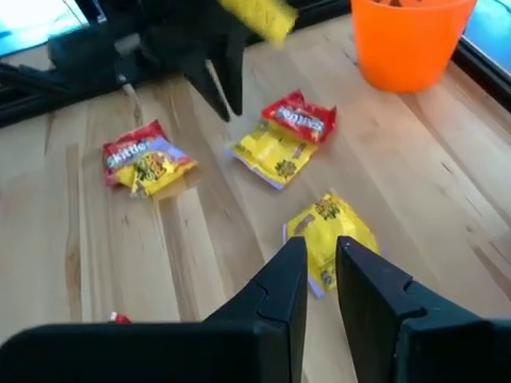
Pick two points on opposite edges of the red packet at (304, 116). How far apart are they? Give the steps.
True size ≈ 7.7 cm
Edges: (275, 102), (332, 130)
Size in the image = √((332 − 275)² + (130 − 102)²) = 64 px
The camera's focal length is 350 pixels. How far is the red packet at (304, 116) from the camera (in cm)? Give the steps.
Depth = focal length × true size / size in the image = 350 × 7.7 / 64 = 42.1 cm
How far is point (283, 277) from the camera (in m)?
0.07
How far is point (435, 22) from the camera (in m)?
0.34
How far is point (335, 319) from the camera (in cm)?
29.1
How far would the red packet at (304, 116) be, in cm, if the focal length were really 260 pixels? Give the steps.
Depth = focal length × true size / size in the image = 260 × 7.7 / 64 = 31.3 cm
